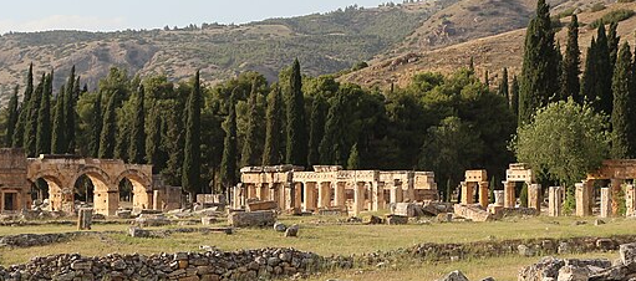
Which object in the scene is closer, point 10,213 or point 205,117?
point 10,213

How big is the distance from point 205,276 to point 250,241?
22.5ft

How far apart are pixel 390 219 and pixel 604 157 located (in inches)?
613

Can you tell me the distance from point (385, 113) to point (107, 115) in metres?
15.5

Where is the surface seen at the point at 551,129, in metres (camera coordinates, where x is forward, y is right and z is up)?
(49.18, 8.99, 0.41)

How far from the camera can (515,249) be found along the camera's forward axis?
25.9 metres

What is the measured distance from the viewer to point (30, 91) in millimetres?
75715

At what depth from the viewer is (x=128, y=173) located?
197 ft

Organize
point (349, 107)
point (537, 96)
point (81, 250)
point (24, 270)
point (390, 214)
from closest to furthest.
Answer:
point (24, 270)
point (81, 250)
point (390, 214)
point (537, 96)
point (349, 107)

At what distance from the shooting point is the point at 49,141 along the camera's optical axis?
72174mm

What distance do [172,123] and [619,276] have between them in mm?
52634

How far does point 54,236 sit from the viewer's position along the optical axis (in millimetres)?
29276

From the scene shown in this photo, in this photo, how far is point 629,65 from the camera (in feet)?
177

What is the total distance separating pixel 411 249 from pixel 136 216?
20.7 meters

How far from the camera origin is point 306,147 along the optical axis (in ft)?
206

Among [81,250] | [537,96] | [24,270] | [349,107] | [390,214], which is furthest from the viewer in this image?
[349,107]

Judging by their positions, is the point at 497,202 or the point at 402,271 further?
the point at 497,202

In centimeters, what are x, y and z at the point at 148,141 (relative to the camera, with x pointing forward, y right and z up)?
(6854, -910, -3)

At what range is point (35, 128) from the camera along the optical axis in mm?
73725

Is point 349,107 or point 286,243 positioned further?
point 349,107

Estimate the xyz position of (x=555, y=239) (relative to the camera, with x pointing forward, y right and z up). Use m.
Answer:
(26.68, 4.95, -2.06)

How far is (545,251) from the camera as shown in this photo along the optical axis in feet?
83.6

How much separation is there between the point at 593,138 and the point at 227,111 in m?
29.5
